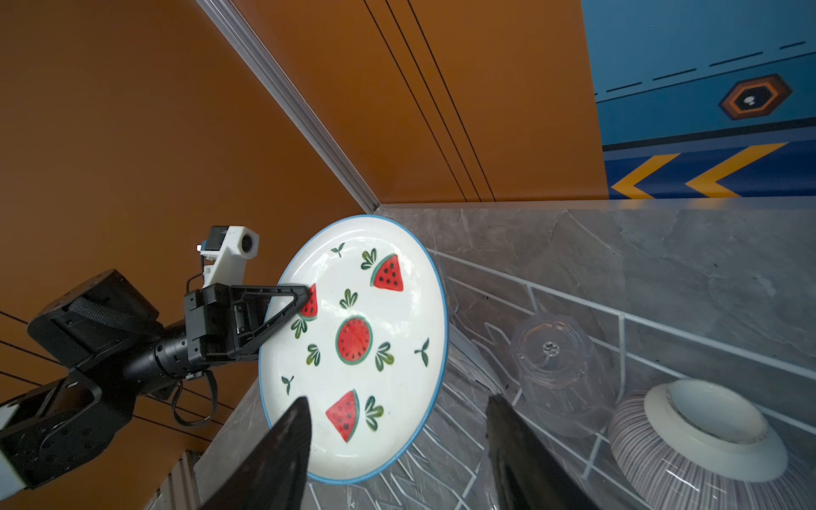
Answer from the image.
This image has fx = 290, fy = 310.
**How far off are the gripper fingertips from the white plate at (381,378)? Answer in a sentence.**
Right now, the white plate at (381,378) is 14.0 centimeters from the gripper tips.

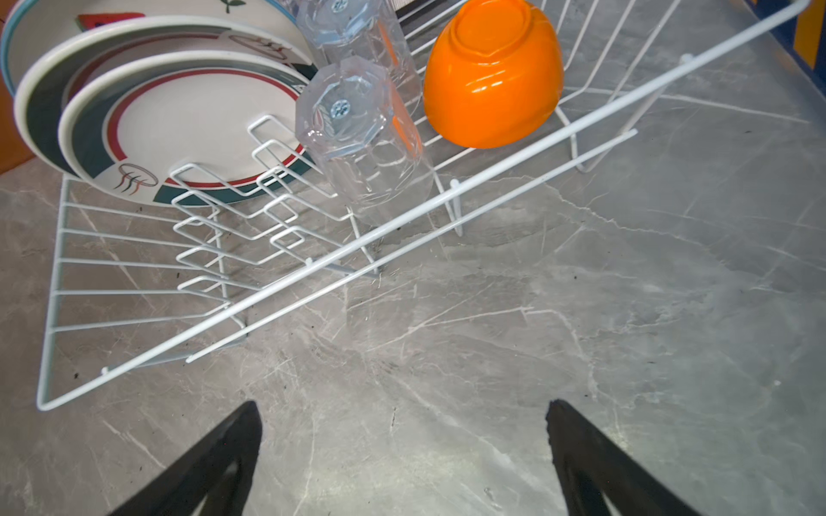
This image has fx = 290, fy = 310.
**How far off are the gripper fingertips from the blue-rimmed plate at (64,24)? Answer in a sentence.**
Right now, the blue-rimmed plate at (64,24) is 27.5 centimeters from the gripper tips.

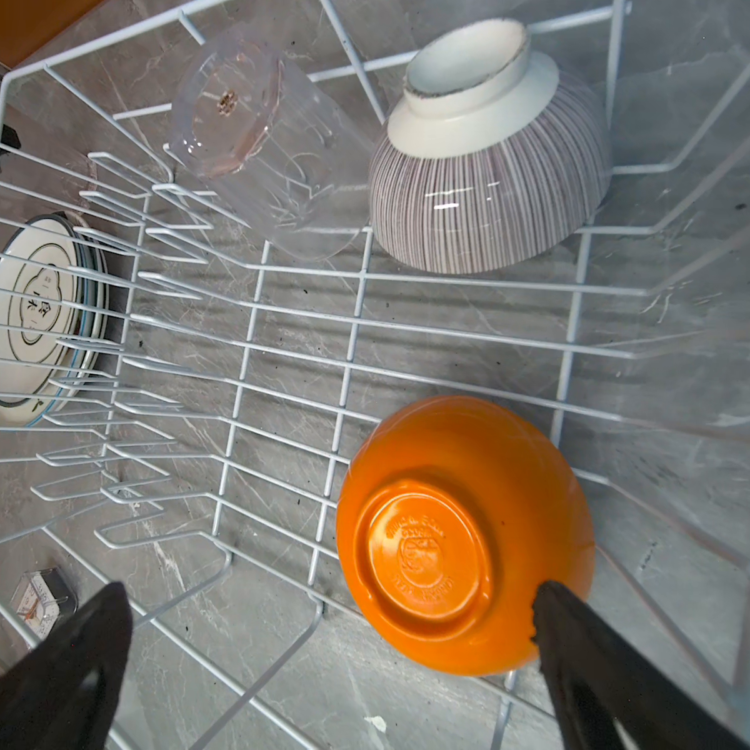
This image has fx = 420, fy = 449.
**How far off are the gripper fingertips from the glossy orange bowl at (464,522)? Answer in a sentence.**
Right now, the glossy orange bowl at (464,522) is 7.5 centimeters from the gripper tips.

